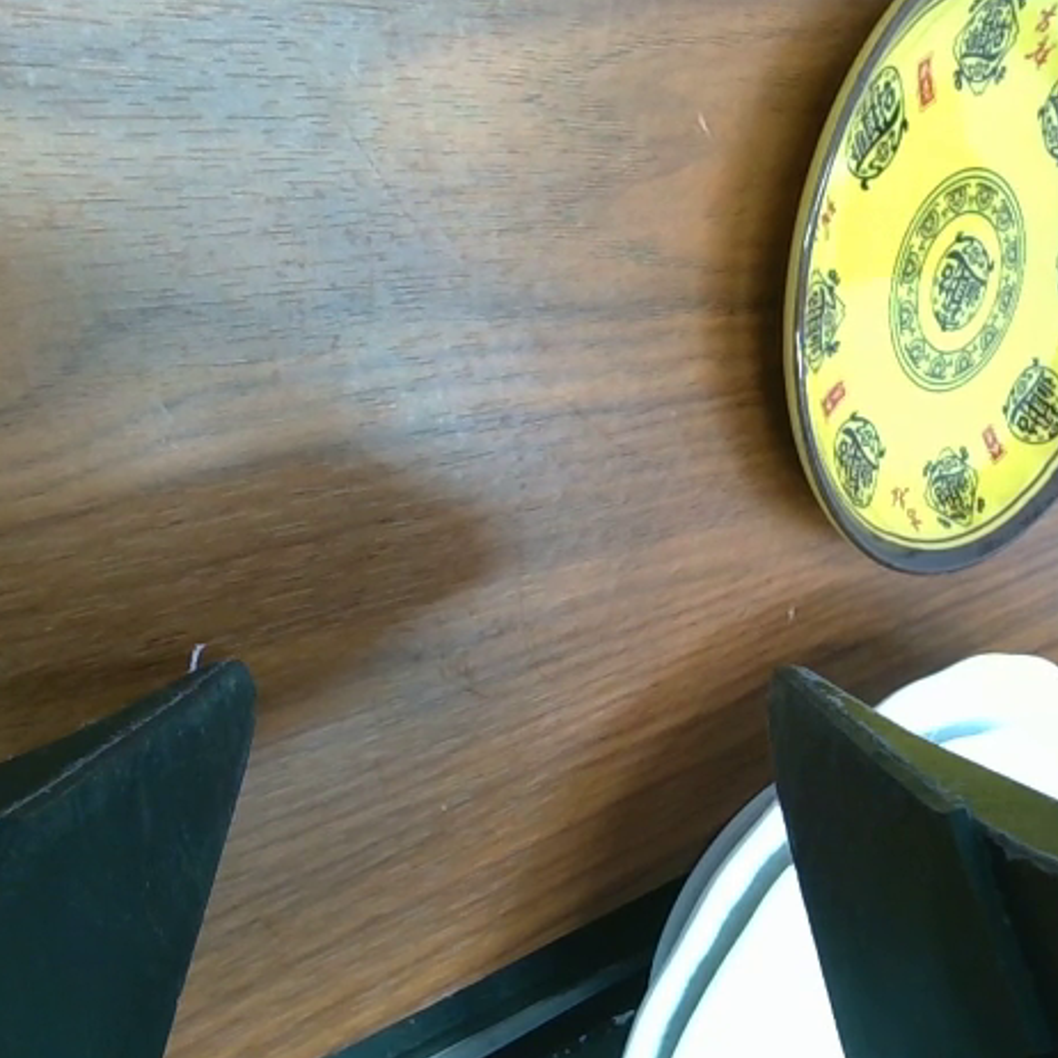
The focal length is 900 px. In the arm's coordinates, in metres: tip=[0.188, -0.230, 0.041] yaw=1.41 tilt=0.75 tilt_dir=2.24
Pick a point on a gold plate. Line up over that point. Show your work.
Gold plate: at (983, 248)
Where the gripper would land: (424, 621)
Error right in the image ≈ 0.157 m
Error up in the image ≈ 0.071 m
Image right, in the arm's axes = (cos(yaw), sin(yaw)) = (cos(1.41), sin(1.41)) = (0.160, 0.987)
Image up, in the arm's axes = (-sin(yaw), cos(yaw)) = (-0.987, 0.160)
Move = error right * image right + error up * image up = 0.157 * (0.160, 0.987) + 0.071 * (-0.987, 0.160) = (-0.045, 0.166) m
Target = tip + move = (0.188, -0.230) + (-0.045, 0.166) = (0.143, -0.064) m
Distance to move = sqrt((-0.045)^2 + 0.166^2) = 0.172 m
Lined up before the move (within 0.02 m)? 0.172 >= 0.02, so no
